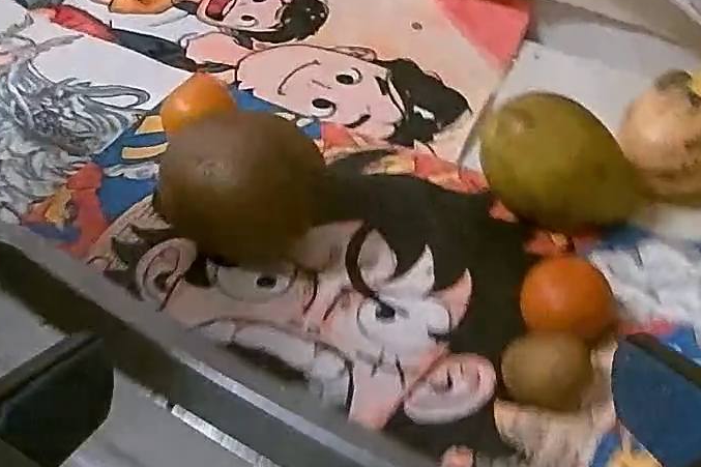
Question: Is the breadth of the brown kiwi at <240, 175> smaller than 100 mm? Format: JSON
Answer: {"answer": true}

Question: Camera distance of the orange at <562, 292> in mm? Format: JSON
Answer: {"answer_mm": 261}

